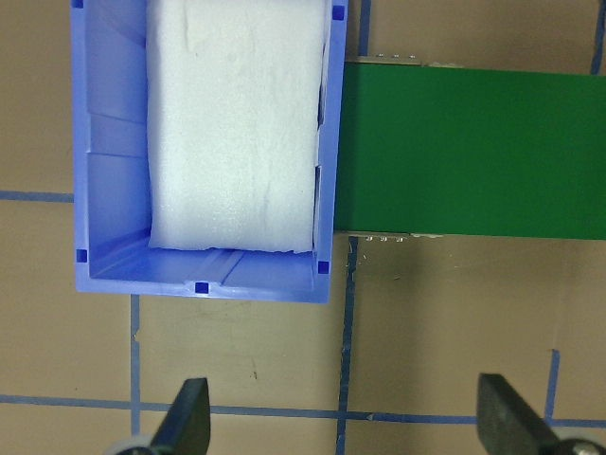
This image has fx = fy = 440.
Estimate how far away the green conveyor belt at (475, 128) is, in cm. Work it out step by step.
Physical size ≈ 14.6 cm
Endpoints: (470, 233), (478, 70)
Size in pixels = sqrt((478 - 470)^2 + (233 - 70)^2) = 163 px
Depth = focal length * physical size / size in pixels = 440 * 14.6 / 163 = 39.4 cm
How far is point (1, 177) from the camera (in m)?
0.47
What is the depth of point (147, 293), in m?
0.35
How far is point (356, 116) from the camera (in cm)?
39.3
